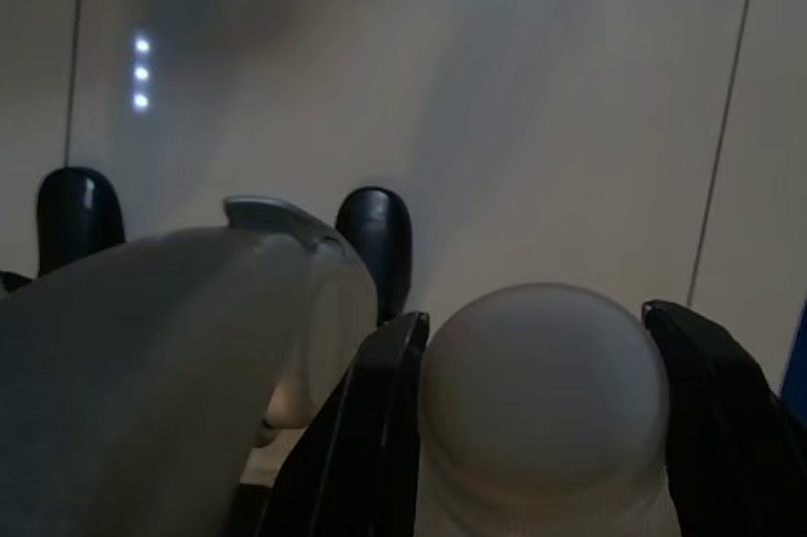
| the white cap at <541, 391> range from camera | 8.9 centimeters |
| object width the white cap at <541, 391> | 3.1 centimeters |
